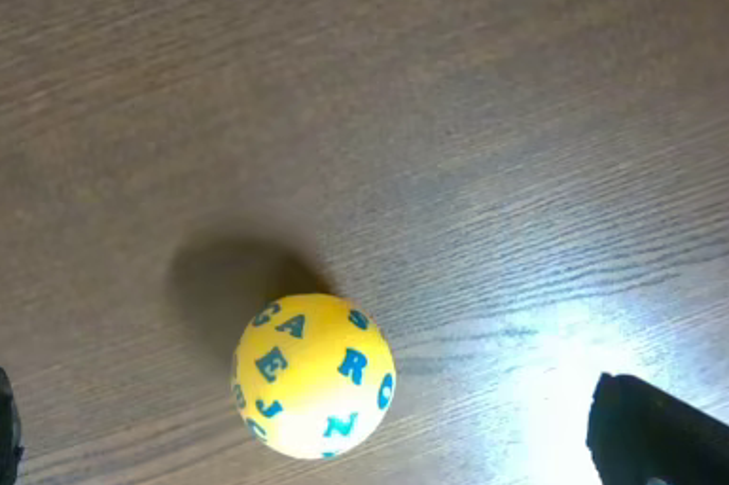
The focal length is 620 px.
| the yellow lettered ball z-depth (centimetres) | 22.7 |
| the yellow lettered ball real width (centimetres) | 6.3 |
